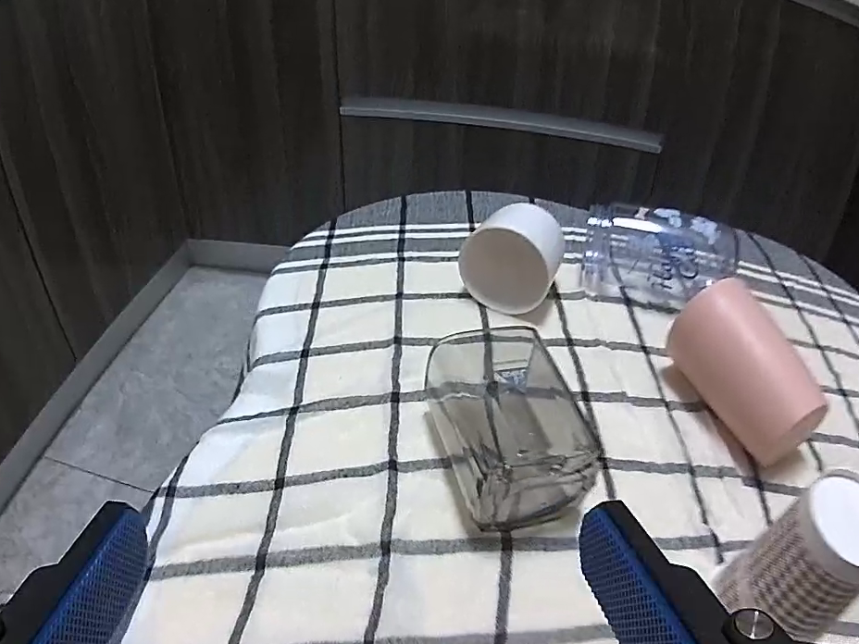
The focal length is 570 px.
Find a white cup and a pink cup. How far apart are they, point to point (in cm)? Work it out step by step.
White cup: pixel (510, 259), depth ≈ 38.1 cm
Pink cup: pixel (727, 342), depth ≈ 29.7 cm
Gap across the image ≈ 13.4 cm
Depth gap = 38.1 - 29.7 = 8.4 cm
Distance = √(gap across the image² + depth gap²) = √(13.4² + 8.4²) = 15.8 cm
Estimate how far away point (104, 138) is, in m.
0.917
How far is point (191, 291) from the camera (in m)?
1.292
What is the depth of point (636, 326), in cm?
39.4
